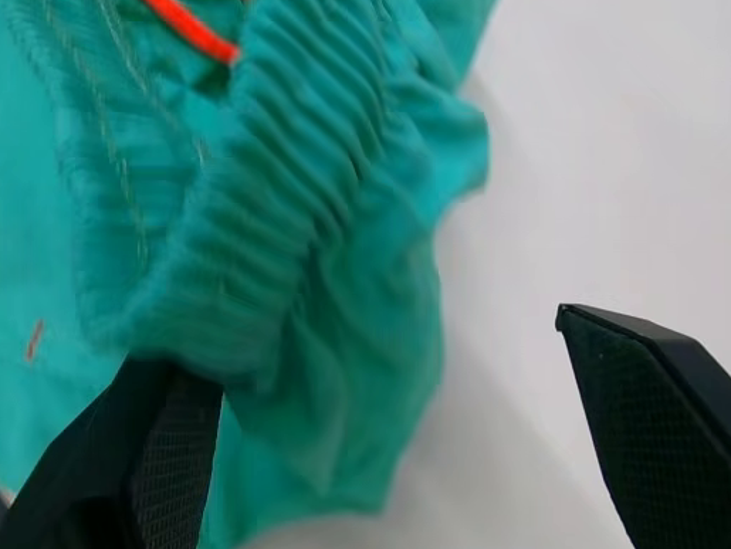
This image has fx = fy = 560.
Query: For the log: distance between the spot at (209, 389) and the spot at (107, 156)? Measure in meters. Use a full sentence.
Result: A string stretched from the spot at (209, 389) to the spot at (107, 156) would measure 0.036 m.
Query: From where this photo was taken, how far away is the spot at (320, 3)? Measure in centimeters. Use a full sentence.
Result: The z-distance from the camera to the spot at (320, 3) is 8.6 cm.
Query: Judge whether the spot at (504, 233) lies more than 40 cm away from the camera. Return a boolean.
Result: false
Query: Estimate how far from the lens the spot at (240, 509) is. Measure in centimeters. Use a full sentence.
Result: The range from the camera to the spot at (240, 509) is 13.2 cm.
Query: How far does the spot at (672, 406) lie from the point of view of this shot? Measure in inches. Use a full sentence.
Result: From where the picture was taken, the spot at (672, 406) is about 2.8 in away.
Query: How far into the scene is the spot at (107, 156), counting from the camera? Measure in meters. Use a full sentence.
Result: The camera is separated from the spot at (107, 156) by 0.079 m.
